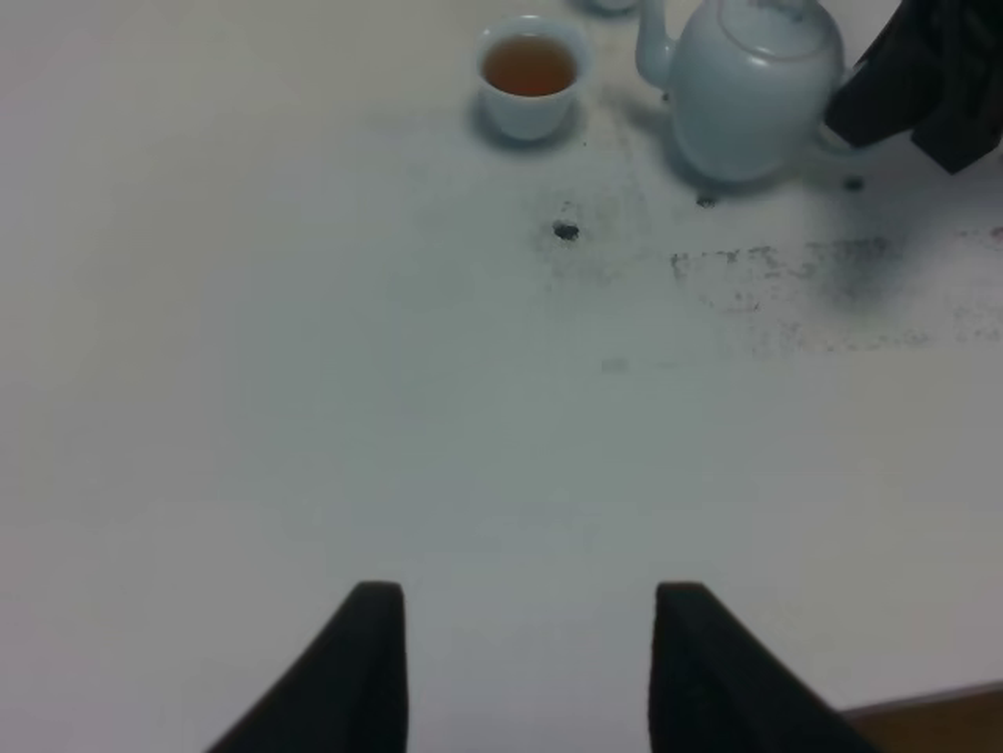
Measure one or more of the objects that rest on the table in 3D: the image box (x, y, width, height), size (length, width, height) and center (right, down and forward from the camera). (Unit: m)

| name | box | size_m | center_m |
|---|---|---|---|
| white cup | [476, 16, 116, 125] | [0.049, 0.045, 0.039] | [0.015, -0.132, 0.441] |

